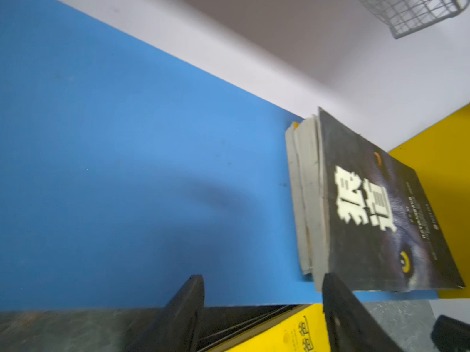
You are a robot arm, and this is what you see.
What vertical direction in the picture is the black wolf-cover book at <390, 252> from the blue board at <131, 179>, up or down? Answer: down
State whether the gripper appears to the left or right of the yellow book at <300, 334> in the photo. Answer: left
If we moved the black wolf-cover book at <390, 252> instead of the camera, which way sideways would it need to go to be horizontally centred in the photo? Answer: left
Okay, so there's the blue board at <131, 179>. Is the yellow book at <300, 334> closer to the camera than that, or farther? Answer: farther
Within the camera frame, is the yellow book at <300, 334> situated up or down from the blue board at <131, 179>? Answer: down
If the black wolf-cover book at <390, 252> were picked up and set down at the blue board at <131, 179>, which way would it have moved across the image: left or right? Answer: left
